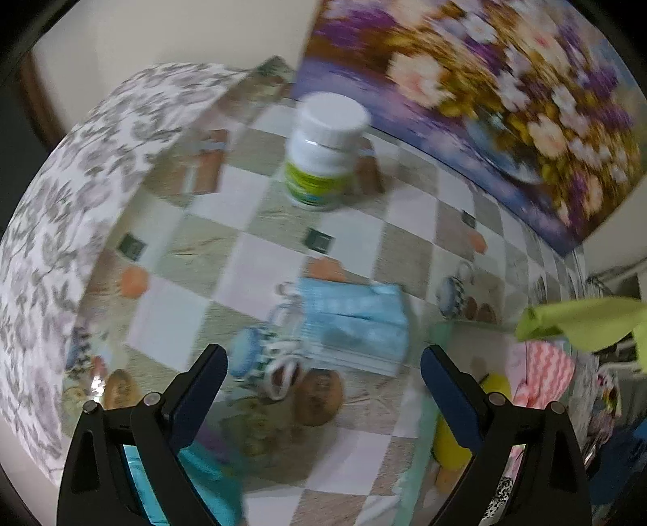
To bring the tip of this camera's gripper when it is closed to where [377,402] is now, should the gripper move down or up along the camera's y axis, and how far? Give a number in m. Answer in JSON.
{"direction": "down", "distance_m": 0.075}

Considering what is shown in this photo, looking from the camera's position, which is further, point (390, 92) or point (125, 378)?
point (390, 92)

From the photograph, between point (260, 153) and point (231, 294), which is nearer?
point (231, 294)

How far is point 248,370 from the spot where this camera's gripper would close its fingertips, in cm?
8.8

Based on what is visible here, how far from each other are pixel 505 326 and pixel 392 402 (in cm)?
17.9

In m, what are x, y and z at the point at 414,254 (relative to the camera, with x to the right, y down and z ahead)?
(0.097, -0.025, 0.247)

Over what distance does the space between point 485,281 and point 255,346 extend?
268mm

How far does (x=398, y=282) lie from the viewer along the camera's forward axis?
23.4 cm

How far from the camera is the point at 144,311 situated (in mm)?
174

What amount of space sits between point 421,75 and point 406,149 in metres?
0.11

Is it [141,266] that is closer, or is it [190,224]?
[141,266]

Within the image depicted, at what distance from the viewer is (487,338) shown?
23.2 cm

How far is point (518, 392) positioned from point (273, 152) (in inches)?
16.72

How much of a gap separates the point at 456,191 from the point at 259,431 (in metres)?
0.36

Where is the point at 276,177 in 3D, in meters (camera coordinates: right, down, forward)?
(-0.048, -0.105, 0.242)

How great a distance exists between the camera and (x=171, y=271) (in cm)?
19.0

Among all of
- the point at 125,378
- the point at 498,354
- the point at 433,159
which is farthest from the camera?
the point at 433,159

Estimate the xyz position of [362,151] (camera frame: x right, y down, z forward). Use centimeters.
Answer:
(5.0, -15.7, 27.8)

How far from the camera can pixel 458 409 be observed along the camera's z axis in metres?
0.07

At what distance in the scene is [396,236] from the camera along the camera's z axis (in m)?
0.25

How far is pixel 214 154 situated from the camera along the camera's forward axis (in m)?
0.23

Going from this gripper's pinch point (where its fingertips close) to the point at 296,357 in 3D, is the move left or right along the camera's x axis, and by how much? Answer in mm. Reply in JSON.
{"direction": "left", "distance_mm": 21}

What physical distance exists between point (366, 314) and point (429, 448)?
5.84 inches

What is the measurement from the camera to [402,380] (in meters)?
0.21

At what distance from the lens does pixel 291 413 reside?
7.07 inches

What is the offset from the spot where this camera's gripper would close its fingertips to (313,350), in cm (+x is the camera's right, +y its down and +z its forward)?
(-0.7, 2.5, 6.9)

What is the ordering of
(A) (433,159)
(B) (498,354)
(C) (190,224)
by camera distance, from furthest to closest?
(A) (433,159) → (B) (498,354) → (C) (190,224)
